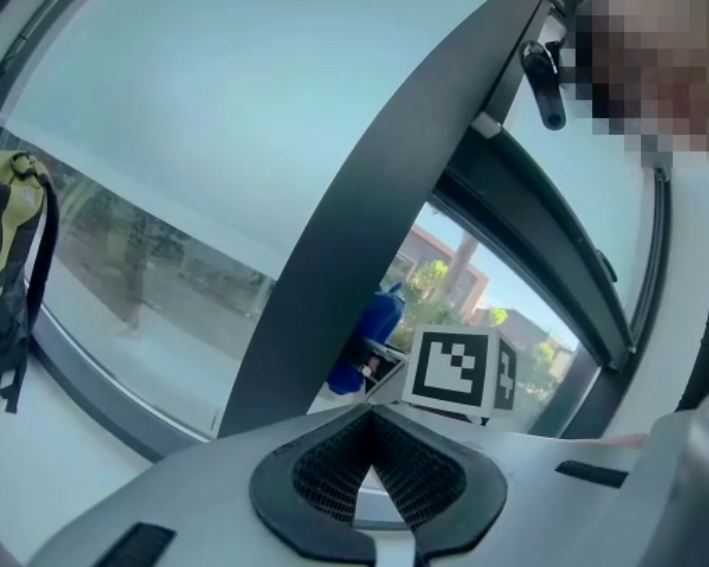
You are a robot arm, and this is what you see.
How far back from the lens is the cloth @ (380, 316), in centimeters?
Maybe 25.5 centimeters.

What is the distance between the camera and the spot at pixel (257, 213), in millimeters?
It's roughly 270 millimeters from the lens.

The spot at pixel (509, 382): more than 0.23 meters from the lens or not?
no

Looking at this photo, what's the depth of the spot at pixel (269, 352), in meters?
Around 0.177 meters.

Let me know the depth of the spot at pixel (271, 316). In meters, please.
Approximately 0.173 meters.

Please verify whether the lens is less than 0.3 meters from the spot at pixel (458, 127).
yes

